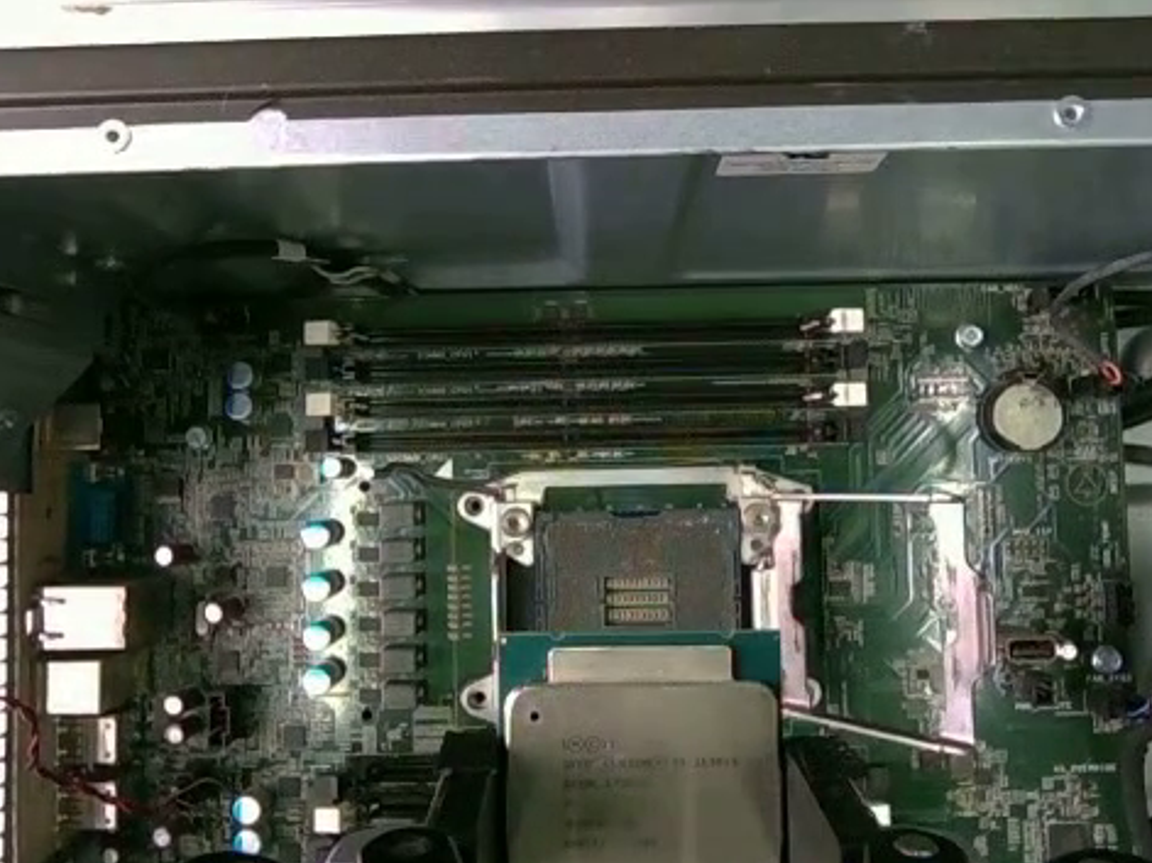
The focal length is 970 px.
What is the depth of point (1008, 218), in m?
0.215
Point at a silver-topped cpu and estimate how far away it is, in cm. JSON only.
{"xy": [644, 800], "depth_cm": 14.7}
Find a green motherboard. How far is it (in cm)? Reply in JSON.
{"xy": [903, 607], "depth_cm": 27.9}
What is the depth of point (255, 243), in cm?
23.8
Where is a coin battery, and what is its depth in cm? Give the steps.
Position in the image: (1021, 414)
Opposite edges: (982, 414), (1065, 414)
Apparent size = 1065 - 982 = 83 px
True size ≈ 2.3 cm
Depth = focal length * true size / apparent size = 970 * 2.3 / 83 = 26.9 cm
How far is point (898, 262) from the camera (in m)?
0.265
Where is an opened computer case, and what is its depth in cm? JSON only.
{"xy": [585, 145], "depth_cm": 13.8}
